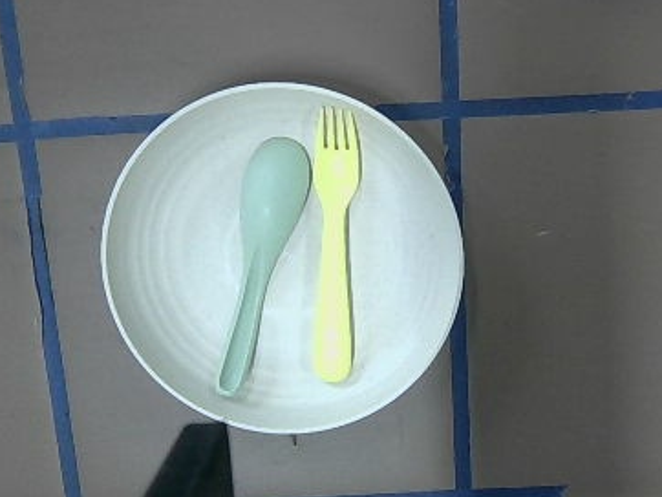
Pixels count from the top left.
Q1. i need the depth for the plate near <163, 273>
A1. That's 505 mm.

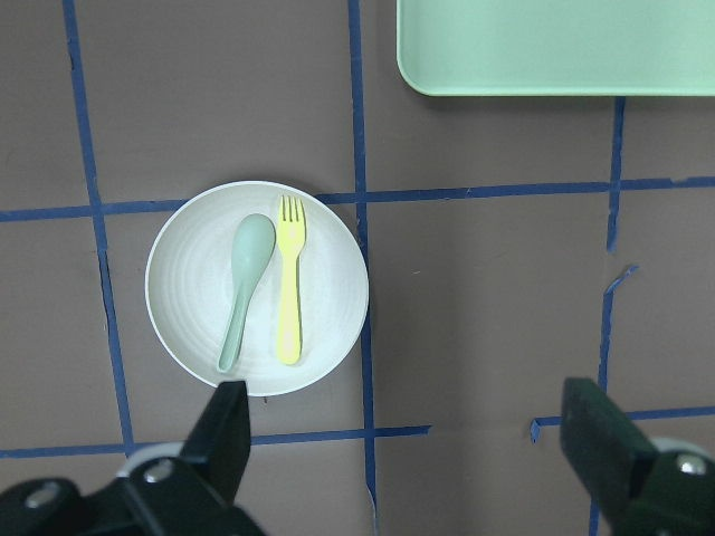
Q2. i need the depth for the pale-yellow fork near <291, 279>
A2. That's 481 mm.

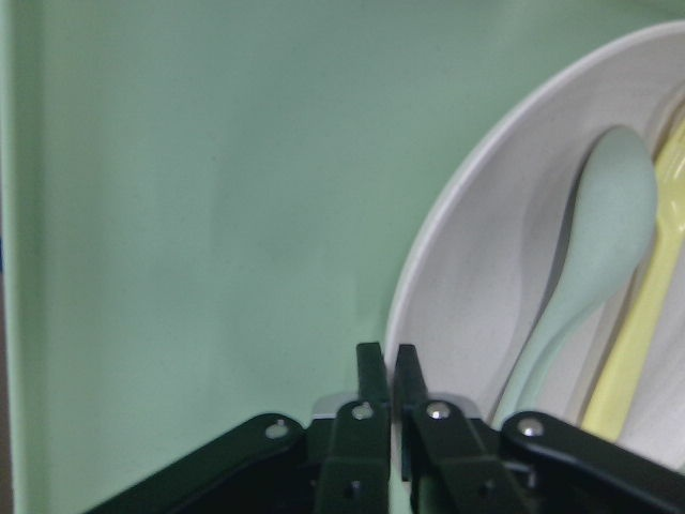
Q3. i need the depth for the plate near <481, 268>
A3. That's 181 mm.

